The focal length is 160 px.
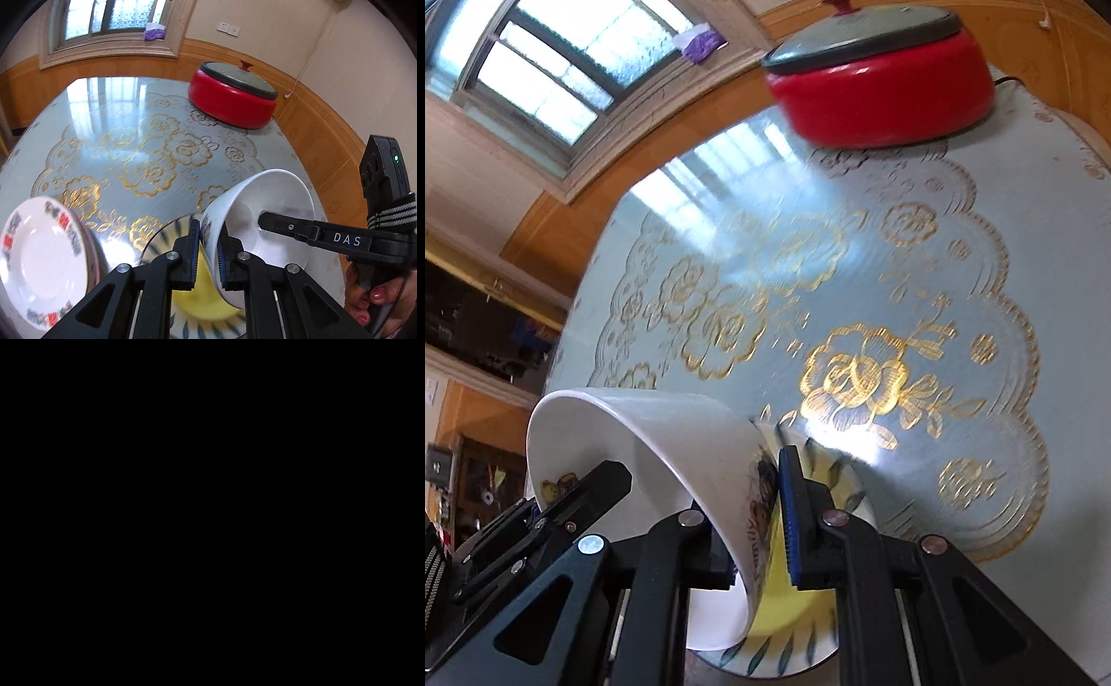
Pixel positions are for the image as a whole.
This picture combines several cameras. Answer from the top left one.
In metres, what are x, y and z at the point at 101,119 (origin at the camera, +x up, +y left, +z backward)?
(0.144, 0.295, -0.357)

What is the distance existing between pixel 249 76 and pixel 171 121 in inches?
11.35

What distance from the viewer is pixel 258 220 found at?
0.155 meters

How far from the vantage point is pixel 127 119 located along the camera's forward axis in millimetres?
385

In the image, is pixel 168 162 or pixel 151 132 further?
pixel 151 132

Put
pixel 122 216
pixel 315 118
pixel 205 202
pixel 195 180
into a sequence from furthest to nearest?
pixel 315 118
pixel 195 180
pixel 205 202
pixel 122 216

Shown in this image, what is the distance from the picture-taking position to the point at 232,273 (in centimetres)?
6.6

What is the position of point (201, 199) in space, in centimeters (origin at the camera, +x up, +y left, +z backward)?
(-5.6, 1.3, -29.5)

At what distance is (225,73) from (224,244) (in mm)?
471

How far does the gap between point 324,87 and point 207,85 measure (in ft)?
3.963

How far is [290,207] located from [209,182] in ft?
0.675

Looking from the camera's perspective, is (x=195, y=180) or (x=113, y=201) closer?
(x=113, y=201)

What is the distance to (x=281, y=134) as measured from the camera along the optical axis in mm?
592

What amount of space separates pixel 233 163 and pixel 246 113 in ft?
0.592

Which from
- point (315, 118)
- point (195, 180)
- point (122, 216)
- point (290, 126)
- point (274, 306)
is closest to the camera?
point (274, 306)

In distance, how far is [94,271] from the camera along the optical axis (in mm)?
132

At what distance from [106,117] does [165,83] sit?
0.344 metres

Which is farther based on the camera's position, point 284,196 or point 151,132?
point 151,132

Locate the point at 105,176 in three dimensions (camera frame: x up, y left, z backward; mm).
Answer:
(-10, 196, -262)

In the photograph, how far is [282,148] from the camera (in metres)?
0.518

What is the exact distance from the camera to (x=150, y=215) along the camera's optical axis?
0.804 feet

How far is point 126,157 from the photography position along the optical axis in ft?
1.002

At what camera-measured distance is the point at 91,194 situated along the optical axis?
0.229 m
